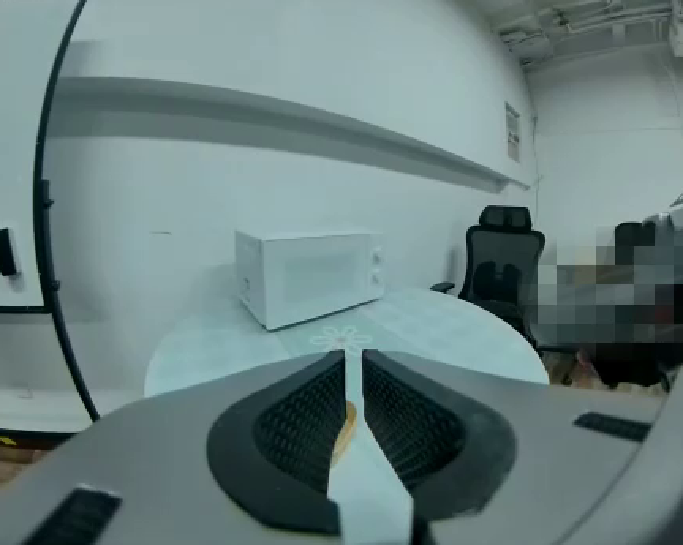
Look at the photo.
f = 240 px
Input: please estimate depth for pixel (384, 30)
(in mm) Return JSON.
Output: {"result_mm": 823}
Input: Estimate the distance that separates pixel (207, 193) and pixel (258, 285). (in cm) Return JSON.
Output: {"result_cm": 45.9}
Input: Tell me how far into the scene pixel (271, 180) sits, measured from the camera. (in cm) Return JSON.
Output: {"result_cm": 90.8}
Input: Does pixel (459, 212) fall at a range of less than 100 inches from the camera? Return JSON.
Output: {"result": true}
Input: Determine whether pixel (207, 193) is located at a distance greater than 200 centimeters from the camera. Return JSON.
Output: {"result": false}
